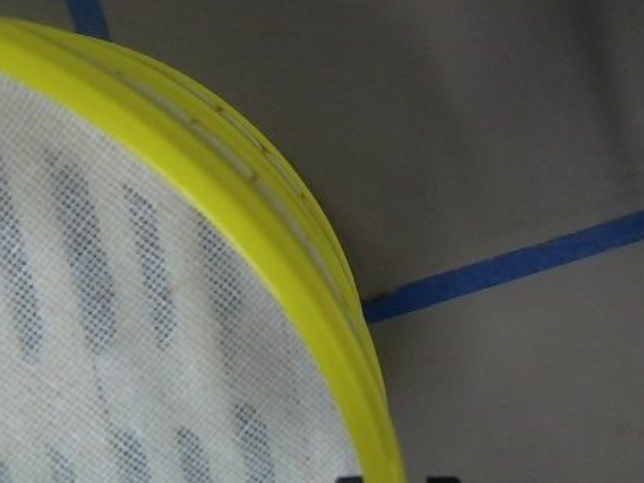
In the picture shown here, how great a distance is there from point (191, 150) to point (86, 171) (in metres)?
0.04

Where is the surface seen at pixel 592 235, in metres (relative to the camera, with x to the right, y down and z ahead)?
(0.095, -0.002, 0.252)

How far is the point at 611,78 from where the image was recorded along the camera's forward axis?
244 millimetres

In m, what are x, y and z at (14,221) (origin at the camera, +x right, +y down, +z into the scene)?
(-0.062, -0.004, 0.151)

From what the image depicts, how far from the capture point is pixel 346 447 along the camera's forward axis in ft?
0.51

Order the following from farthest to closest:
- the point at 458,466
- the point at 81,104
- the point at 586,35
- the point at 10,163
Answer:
1. the point at 458,466
2. the point at 586,35
3. the point at 10,163
4. the point at 81,104

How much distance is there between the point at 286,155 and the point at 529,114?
8.3 centimetres

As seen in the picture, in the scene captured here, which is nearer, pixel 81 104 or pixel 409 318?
pixel 81 104

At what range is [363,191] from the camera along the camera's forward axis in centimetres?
24.5

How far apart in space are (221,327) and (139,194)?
0.03m

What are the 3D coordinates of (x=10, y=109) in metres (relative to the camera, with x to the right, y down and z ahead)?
(-0.061, -0.026, 0.145)

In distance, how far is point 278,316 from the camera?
0.494 ft

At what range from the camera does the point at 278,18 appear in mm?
235

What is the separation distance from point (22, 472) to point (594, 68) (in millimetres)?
208

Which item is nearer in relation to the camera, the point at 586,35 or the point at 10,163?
the point at 10,163

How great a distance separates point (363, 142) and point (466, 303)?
0.07m

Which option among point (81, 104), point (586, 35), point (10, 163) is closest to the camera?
point (81, 104)

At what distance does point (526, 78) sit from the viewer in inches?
9.54

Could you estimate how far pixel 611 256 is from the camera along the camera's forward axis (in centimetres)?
25.4

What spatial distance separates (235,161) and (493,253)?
0.15 meters

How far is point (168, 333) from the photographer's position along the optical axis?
0.509 feet

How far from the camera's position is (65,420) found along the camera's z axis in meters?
0.16

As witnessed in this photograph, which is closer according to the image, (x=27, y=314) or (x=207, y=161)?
(x=207, y=161)
